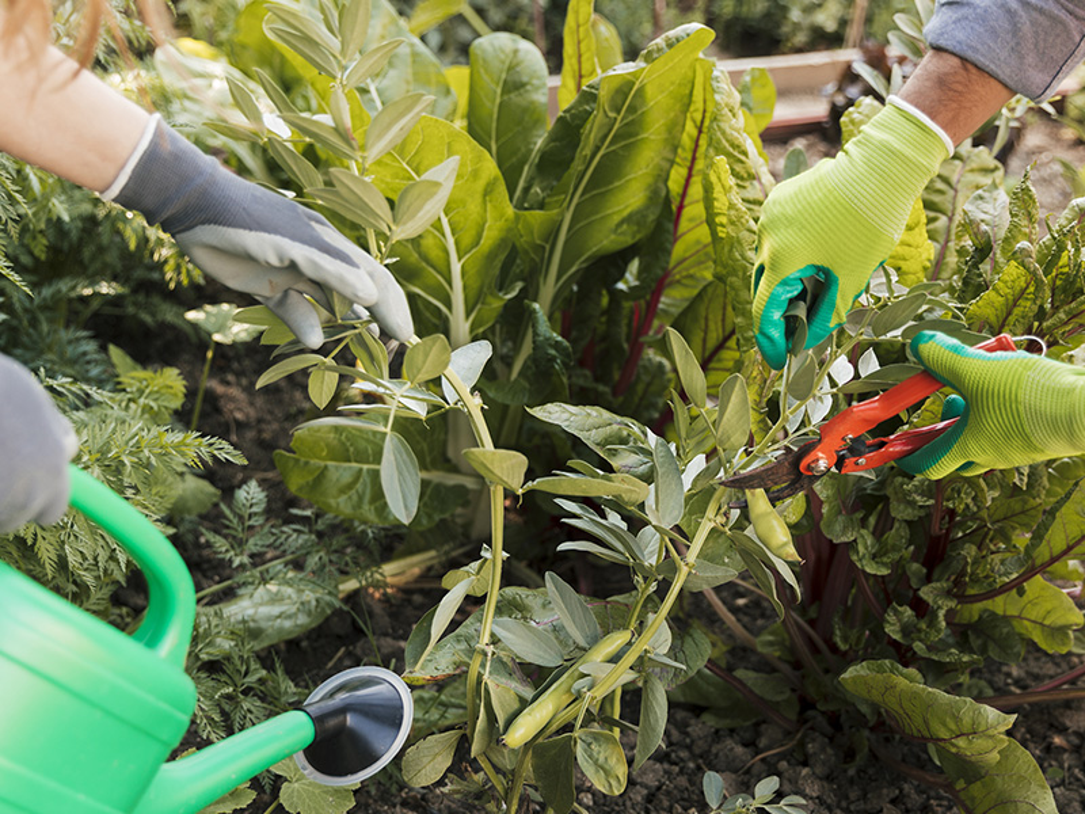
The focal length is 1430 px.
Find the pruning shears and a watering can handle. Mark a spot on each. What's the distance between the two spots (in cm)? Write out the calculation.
Pruning shears: pixel (849, 440), depth ≈ 91.5 cm
Watering can handle: pixel (149, 559), depth ≈ 78.0 cm
Difference across the image ≈ 41.6 cm
Depth difference = 91.5 − 78.0 = 13.5 cm
Distance = √(difference across the image² + depth difference²) = √(41.6² + 13.5²) = 43.7 cm
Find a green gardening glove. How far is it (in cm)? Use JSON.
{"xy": [840, 224], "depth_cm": 100.1}
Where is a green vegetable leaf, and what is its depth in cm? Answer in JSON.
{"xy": [619, 164], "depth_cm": 126.0}
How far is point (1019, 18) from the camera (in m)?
1.025
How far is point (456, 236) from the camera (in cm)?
126.0
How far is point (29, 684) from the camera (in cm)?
72.6
